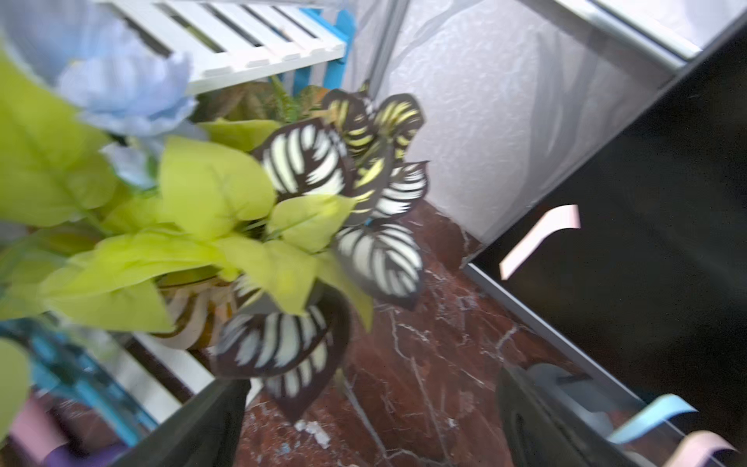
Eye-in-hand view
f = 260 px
> Quick check: fingertips to the pink sticky note near (561, 218), along the approach axis, how far?
about 13 centimeters
> The gripper needs to line up with the light blue sticky note near (670, 404); what side-to-side move does that take?
27 centimeters right
> Where is the light blue sticky note near (670, 404) vertically relative to where my hand is pointing, in the wrist camera image?
15 centimeters down
> How far left or right of the fingertips is the pink sticky note near (561, 218)?
15 centimeters right
> How far does the hand need to go straight ahead to be even with the light blue sticky note near (670, 404)?
about 8 centimeters
